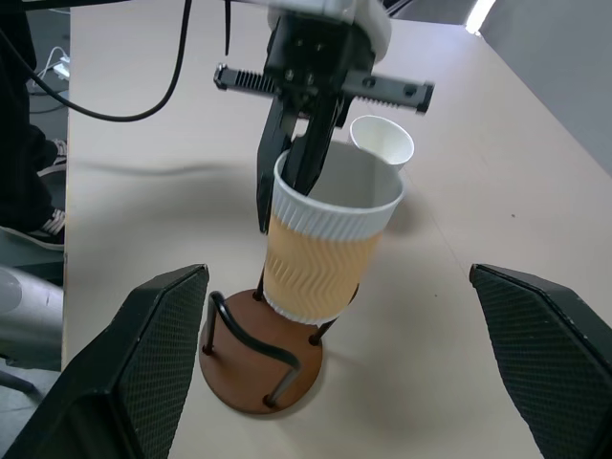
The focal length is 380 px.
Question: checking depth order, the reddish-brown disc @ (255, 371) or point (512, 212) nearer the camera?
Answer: the reddish-brown disc @ (255, 371)

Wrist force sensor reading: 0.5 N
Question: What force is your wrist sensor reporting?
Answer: My wrist force sensor reads 0.5 N.

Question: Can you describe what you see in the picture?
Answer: A robot gripper holds a white paper cup with a tan ridged sleeve over a round brown base with dark upright rods on a pale table, with a smaller white cup behind it and a person's legs at the left.

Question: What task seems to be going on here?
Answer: Moving a paper cup at a round holder

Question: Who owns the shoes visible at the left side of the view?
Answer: I can't tell from the image who owns them.

